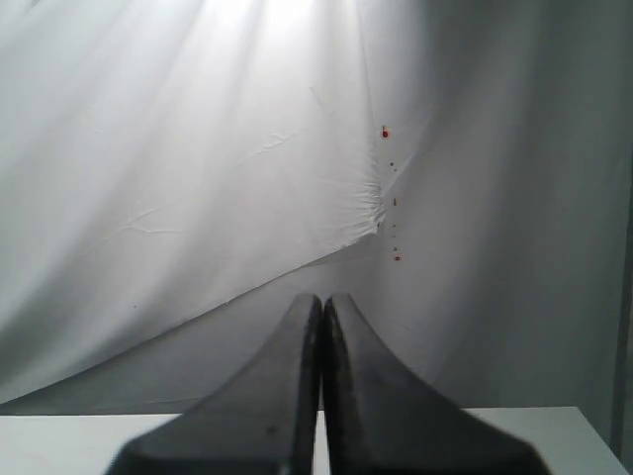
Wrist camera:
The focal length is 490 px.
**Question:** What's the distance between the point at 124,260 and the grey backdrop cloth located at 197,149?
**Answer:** Straight line: 25.7 cm.

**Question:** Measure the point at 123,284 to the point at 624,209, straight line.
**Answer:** About 100.6 cm, straight-line.

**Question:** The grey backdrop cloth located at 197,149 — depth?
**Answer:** Estimated at 91.1 cm.

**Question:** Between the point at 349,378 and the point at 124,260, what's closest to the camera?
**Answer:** I'd say the point at 349,378.

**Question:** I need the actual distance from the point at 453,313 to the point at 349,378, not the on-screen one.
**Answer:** Around 98.4 cm, point to point.

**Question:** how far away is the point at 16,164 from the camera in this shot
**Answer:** 89.1 cm, roughly.

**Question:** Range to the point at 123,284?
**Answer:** The camera is 94.8 cm from the point at 123,284.

